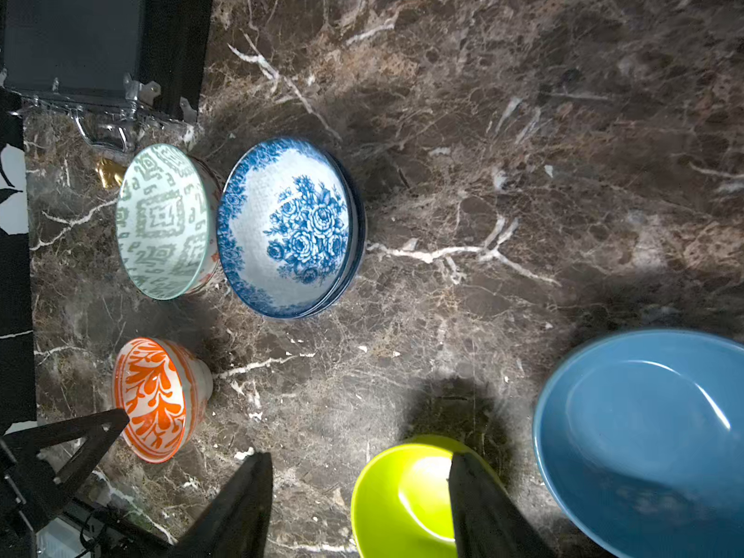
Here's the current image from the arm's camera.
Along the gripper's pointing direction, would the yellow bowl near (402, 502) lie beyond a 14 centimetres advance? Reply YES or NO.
NO
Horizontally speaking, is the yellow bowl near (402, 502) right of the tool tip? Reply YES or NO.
YES
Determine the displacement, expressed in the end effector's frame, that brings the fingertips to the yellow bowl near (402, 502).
3.5 centimetres to the right, 16.3 centimetres down and 8.7 centimetres forward
